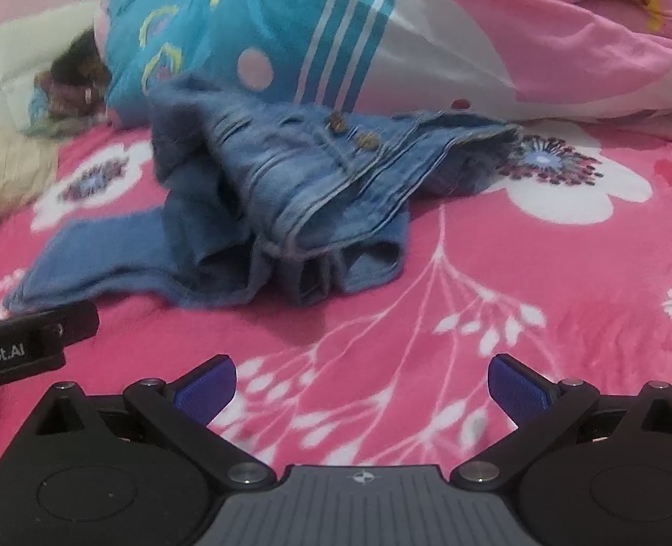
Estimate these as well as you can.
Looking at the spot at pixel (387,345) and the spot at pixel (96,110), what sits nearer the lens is the spot at pixel (387,345).
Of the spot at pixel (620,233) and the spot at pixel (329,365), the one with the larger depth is the spot at pixel (620,233).
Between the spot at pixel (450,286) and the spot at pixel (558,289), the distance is 7.5 cm.
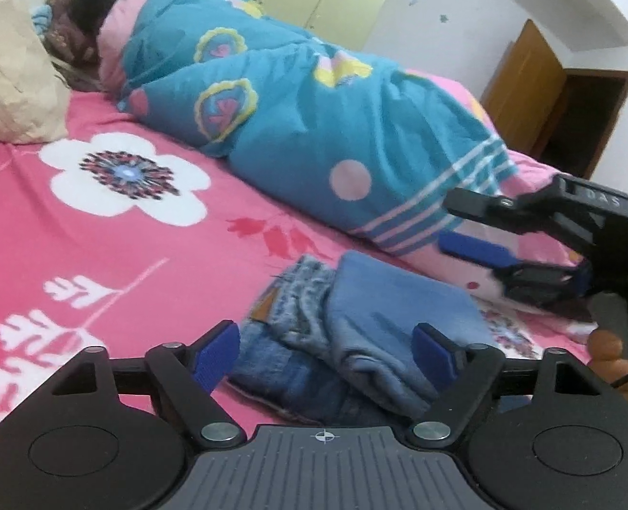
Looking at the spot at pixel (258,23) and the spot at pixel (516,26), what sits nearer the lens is the spot at pixel (258,23).
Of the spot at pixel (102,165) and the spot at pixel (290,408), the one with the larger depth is the spot at pixel (102,165).
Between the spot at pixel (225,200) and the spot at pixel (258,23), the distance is 47.2 cm.
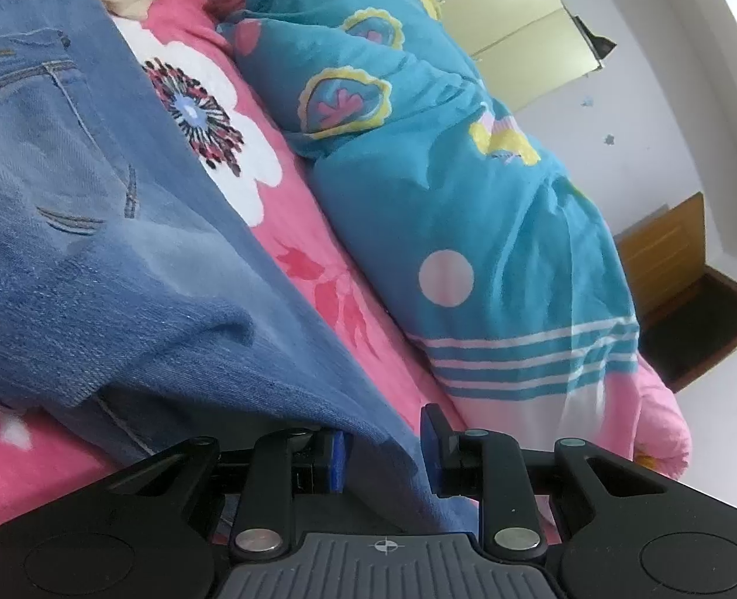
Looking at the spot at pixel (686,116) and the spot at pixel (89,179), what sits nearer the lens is the spot at pixel (89,179).
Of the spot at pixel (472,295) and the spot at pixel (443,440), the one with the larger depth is the spot at pixel (472,295).
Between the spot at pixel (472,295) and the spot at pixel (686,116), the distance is 284.1 cm.
